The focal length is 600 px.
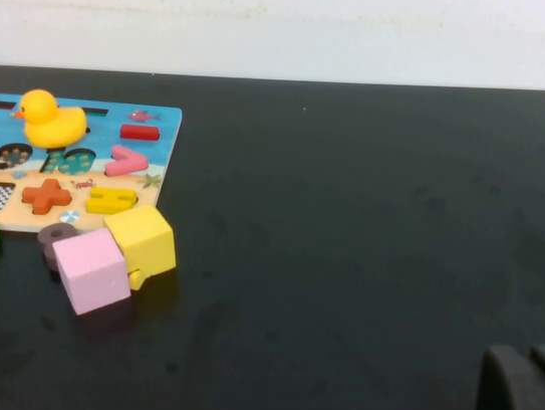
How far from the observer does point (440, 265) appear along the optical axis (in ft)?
1.314

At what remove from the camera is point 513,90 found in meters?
0.594

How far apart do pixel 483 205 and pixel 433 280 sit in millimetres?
97

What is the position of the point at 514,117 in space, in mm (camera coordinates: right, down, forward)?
(220, -80, 557)

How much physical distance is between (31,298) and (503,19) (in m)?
0.461

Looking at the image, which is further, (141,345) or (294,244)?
(294,244)

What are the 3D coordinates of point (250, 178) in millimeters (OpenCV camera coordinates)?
(-17, -20, 459)

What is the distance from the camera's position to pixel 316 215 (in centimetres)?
43.1

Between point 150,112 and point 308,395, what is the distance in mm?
295

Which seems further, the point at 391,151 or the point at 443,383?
the point at 391,151

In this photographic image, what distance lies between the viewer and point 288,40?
567 millimetres

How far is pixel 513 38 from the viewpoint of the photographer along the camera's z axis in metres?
0.570

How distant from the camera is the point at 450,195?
460 millimetres

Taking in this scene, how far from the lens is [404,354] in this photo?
1.129 ft

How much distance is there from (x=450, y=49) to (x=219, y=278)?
34.0 centimetres

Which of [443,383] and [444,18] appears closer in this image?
[443,383]

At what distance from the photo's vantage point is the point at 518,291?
388 mm

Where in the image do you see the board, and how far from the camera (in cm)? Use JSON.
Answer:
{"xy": [155, 141], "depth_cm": 48.4}
